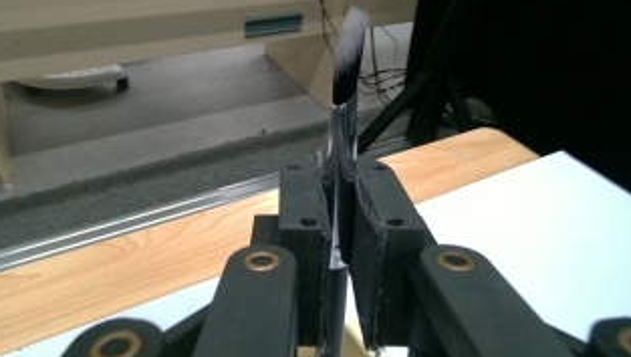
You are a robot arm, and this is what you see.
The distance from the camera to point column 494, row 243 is 0.42 meters.
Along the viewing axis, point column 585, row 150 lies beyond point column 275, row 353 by 1.19 meters.
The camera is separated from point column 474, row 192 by 0.48 meters.
